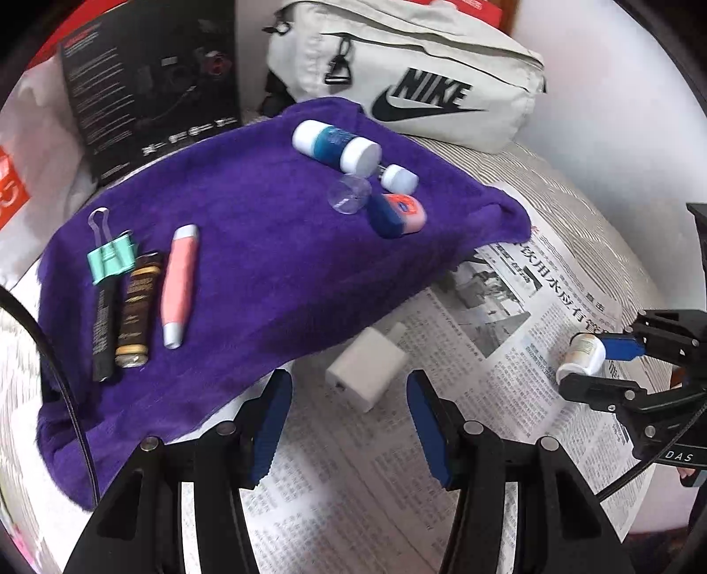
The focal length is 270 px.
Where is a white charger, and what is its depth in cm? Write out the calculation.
Pixel: (369, 363)
Edge pixels: (353, 342), (392, 378)
Size in the image = √((392 - 353)² + (378 - 342)²) = 53 px
Actual size ≈ 2.4 cm
Distance = focal length · actual size / size in the image = 270 · 2.4 / 53 = 12.2 cm
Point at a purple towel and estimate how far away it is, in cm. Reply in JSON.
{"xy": [293, 276], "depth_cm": 15.9}
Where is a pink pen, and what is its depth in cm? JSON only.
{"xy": [182, 256], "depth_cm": 14.7}
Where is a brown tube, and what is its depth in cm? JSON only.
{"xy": [131, 353], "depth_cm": 11.4}
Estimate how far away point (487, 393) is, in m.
0.136
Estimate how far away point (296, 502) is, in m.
0.102
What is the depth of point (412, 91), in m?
0.226
